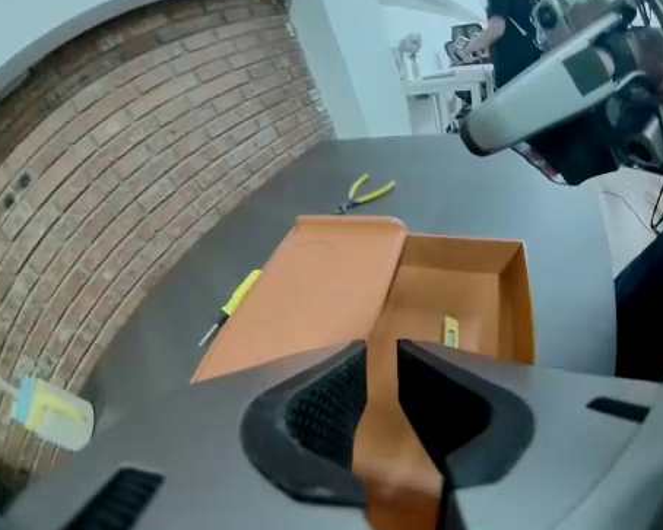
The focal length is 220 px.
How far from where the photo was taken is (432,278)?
0.228 m

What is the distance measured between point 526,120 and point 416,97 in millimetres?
1626

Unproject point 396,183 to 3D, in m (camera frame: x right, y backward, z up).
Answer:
(0.120, -0.384, 0.155)

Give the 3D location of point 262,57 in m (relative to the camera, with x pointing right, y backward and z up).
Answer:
(-0.301, -0.616, 0.747)

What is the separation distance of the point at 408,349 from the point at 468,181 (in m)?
0.341

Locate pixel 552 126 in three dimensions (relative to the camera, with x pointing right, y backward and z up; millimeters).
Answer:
(96, -55, 61)

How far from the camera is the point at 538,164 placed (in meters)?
0.091

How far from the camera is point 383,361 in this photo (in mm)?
199

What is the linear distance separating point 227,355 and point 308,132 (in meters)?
0.947

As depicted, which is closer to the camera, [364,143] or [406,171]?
[406,171]

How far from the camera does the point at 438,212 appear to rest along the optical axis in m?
0.293

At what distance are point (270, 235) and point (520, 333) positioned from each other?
1.370 ft

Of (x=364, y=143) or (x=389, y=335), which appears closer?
(x=389, y=335)

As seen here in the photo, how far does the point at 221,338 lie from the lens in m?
0.208

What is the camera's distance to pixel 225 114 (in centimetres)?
62.7

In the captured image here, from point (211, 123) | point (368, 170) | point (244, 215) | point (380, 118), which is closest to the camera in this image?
point (368, 170)

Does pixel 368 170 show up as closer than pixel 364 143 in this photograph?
Yes

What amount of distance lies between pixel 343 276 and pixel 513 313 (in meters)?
0.164

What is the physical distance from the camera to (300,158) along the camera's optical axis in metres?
0.691

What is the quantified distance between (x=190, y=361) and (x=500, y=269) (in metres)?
0.429

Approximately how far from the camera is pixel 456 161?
35.6cm

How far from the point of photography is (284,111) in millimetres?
764

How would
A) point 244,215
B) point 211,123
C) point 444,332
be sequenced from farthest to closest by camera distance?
point 211,123
point 244,215
point 444,332
